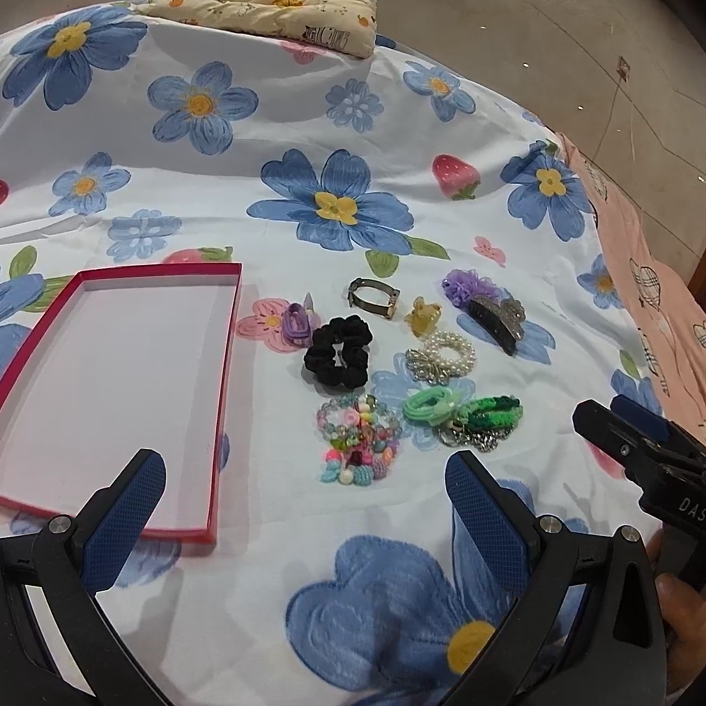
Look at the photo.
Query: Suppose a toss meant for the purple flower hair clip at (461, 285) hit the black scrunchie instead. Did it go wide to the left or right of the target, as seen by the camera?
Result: Left
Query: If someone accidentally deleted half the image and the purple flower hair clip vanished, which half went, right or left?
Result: Right
